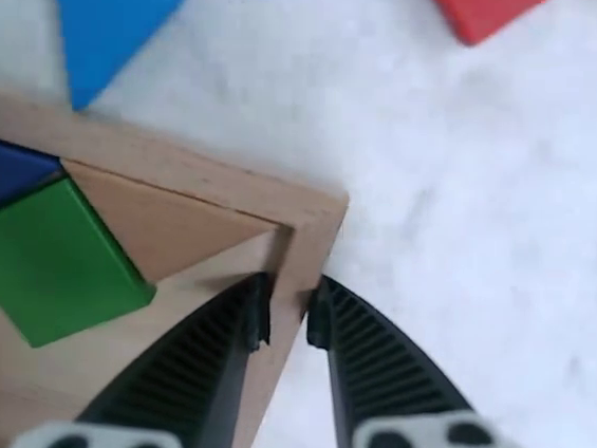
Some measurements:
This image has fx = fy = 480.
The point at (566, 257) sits 12.4 cm from the camera.
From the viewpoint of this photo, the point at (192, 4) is 10.0 cm away.
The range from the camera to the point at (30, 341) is 13.2 cm.
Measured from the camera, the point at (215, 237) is 12.1 cm away.
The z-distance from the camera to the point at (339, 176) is 11.4 cm.
